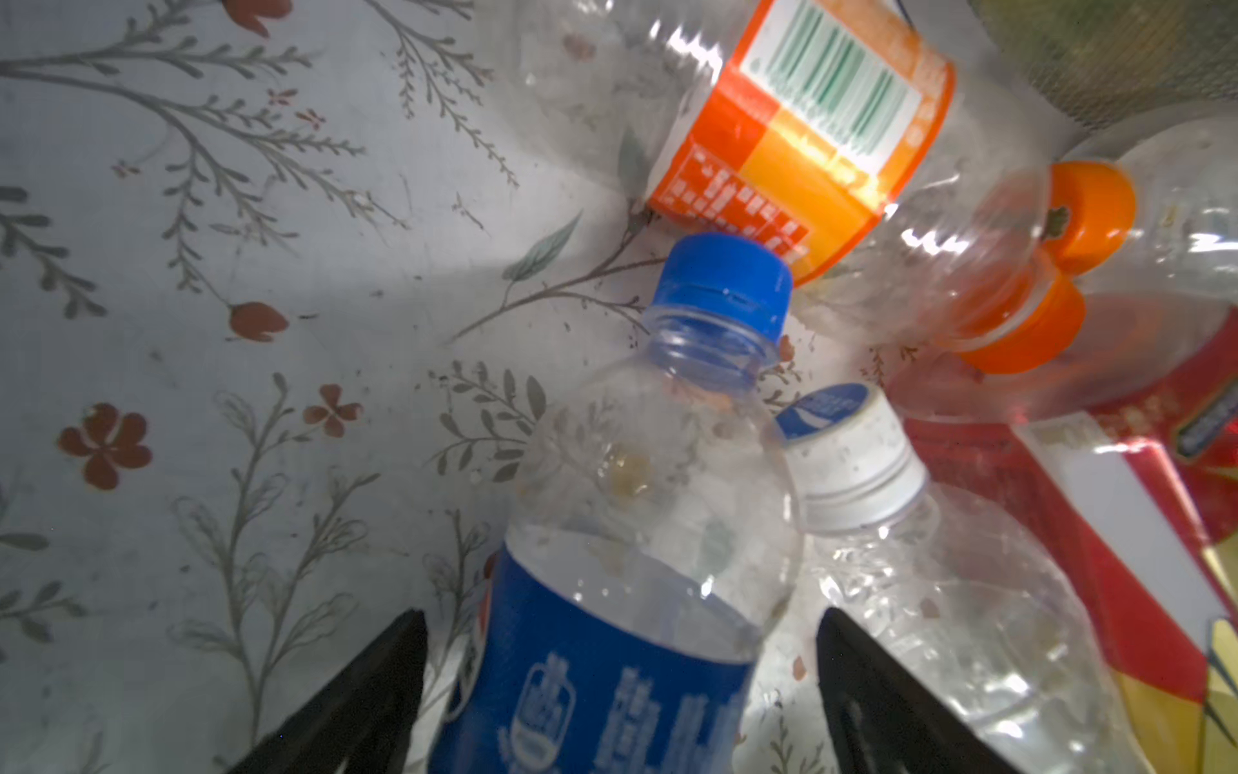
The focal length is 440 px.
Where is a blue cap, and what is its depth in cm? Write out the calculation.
Position in the image: (724, 278)
Opposite edges: (664, 265), (789, 299)
Size in pixels = √((789 − 664)² + (299 − 265)²) = 130 px
Physical size ≈ 2.9 cm
Distance = focal length × physical size ÷ size in pixels = 440 × 2.9 ÷ 130 = 9.8 cm
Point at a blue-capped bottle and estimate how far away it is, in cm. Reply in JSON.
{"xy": [599, 640], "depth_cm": 6.9}
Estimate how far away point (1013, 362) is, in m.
0.113
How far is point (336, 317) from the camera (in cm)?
11.0
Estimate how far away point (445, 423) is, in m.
0.116
